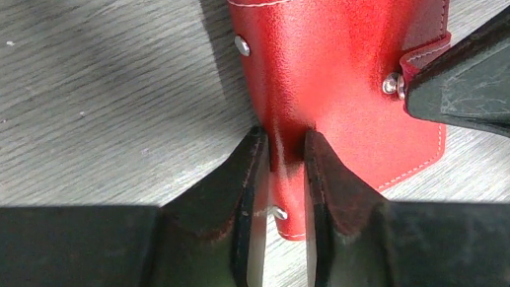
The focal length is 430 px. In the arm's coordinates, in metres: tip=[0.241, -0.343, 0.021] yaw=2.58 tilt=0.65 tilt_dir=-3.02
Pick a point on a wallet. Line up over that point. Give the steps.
Wallet: at (338, 10)
Spot straight below the gripper: (281, 137)
Gap right in the image ≈ 0.012 m
Gap up in the image ≈ 0.048 m
Image right, in the arm's axes = (cos(yaw), sin(yaw)) = (cos(2.58), sin(2.58)) = (-0.846, 0.533)
Image up, in the arm's axes = (-sin(yaw), cos(yaw)) = (-0.533, -0.846)
Move = gap right * image right + gap up * image up = 0.012 * (-0.846, 0.533) + 0.048 * (-0.533, -0.846) = (-0.036, -0.034) m
New position = tip + move = (0.241, -0.343) + (-0.036, -0.034) = (0.205, -0.377) m
Distance to move = sqrt((-0.036)^2 + (-0.034)^2) = 0.050 m
Lined up before moving (within 0.02 m)? 0.050 >= 0.02, so no
